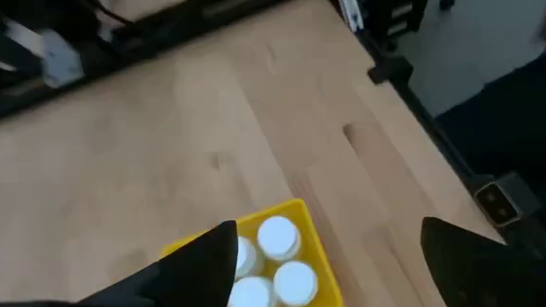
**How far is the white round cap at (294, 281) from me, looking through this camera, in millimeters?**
274 mm

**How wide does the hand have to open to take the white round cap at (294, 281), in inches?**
1.5 in

